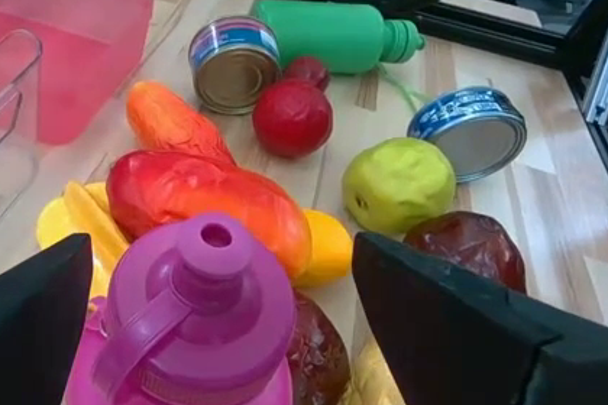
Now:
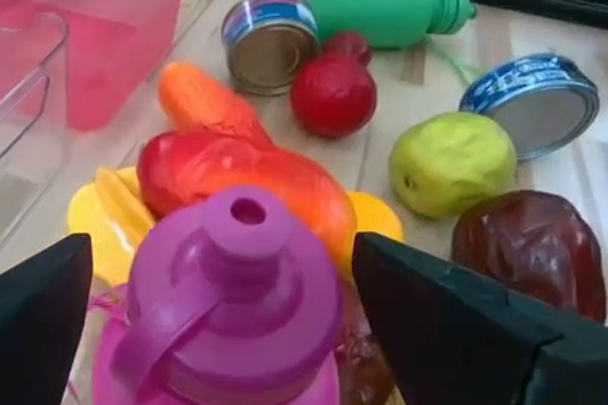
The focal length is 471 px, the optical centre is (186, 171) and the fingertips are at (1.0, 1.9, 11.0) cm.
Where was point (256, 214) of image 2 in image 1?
[223, 237]
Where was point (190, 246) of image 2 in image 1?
[163, 264]
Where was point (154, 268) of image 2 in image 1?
[131, 283]
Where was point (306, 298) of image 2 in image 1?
[265, 311]
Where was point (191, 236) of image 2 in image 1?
[165, 255]
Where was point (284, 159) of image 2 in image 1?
[246, 180]
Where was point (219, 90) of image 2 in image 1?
[185, 110]
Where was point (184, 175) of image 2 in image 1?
[152, 193]
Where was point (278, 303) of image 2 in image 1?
[241, 314]
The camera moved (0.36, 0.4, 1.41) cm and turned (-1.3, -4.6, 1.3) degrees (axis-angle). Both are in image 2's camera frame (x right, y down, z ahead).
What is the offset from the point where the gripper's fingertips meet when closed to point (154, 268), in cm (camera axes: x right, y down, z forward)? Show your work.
In image 1: (131, 283)
Lens distortion: small
With the camera's turn undone = (131, 283) rotated by (1.3, 4.6, -1.3) degrees = (172, 272)
Parallax in x = 172 - 154 = 18 px
Pixels from centre = 172 - 186 = -14 px
Depth = (focal length · move right - pixels from centre · move ahead) / parallax = (471 · 0.36 - (-14) · 1.41) / 18 = (169.56 - (-19.74)) / 18 = 189.3 / 18 = 10.5 cm
Right of the camera = (x - centre x) · depth / focal length = (154 - 186) · 10.5 / 471 = -0.7 cm
Down from the camera = (y - centre y) · depth / focal length = (268 - 171) · 10.5 / 471 = 2.2 cm
From the fingertips = (right, down, depth) - fingertips = (-0.7, 2.2, 10.5) - (1.0, 1.9, 11.0) = (-1.7, 0.3, -0.5) cm
Between the fingers? yes
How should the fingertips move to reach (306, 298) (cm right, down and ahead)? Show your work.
In image 1: (265, 311)
Lens distortion: small
With the camera's turn undone = (265, 311) rotated by (1.3, 4.6, -1.3) degrees = (307, 299)
Parallax in x = 307 - 306 = 1 px, too small to triangulate
Depth ≈ 9.5 cm
Right of the camera = (x - centre x) · depth / focal length = (306 - 186) · 9.5 / 471 = 2.4 cm
Down from the camera = (y - centre y) · depth / focal length = (298 - 171) · 9.5 / 471 = 2.6 cm
From the fingertips = (right, down, depth) - fingertips = (2.4, 2.6, 9.5) - (1.0, 1.9, 11.0) = (1.4, 0.7, -1.5) cm
Between the fingers? yes
